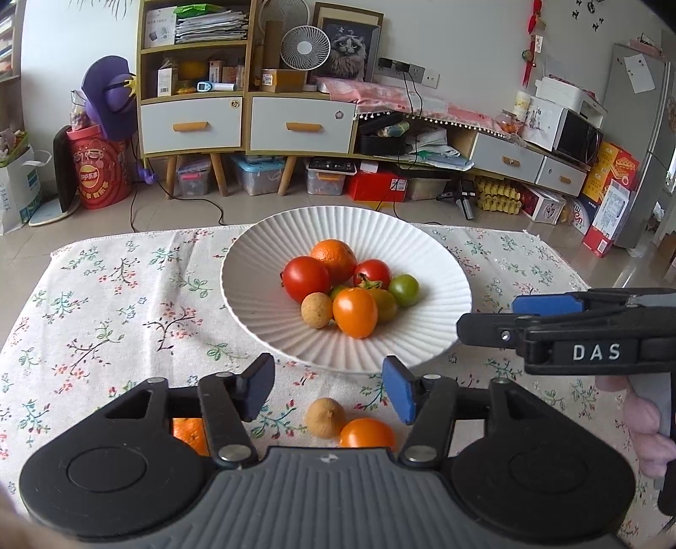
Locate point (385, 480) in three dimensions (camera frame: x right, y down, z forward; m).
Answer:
(0.010, 0.035, 0.050)

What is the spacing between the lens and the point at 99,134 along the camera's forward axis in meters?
0.83

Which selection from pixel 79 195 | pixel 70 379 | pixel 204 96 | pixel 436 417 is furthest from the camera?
pixel 79 195

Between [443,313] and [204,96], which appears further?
[204,96]

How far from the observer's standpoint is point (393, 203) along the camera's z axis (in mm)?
1258

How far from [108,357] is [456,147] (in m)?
1.43

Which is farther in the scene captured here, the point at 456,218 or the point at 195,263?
the point at 456,218

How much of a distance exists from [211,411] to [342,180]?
1.21 m

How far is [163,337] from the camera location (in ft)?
0.75

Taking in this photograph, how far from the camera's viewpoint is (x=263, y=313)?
9.05 inches

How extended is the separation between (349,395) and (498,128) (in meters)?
1.42

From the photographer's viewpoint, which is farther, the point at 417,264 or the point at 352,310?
the point at 417,264

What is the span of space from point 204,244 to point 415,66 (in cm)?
134.7

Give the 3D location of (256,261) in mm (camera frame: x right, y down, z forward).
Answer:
(-64, -25, 275)

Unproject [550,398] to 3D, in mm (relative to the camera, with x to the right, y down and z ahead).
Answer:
(206, 101, 226)

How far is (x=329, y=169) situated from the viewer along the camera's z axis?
1137 millimetres

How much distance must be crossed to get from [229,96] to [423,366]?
101.4 centimetres

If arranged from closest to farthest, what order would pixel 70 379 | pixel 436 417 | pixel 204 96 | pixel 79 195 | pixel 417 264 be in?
pixel 436 417
pixel 70 379
pixel 417 264
pixel 204 96
pixel 79 195

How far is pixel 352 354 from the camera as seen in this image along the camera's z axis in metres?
0.21

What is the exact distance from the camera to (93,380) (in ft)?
0.62

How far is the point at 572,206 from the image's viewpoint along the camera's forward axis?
1.50 m

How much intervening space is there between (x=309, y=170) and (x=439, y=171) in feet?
1.85

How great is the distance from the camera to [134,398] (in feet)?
0.27
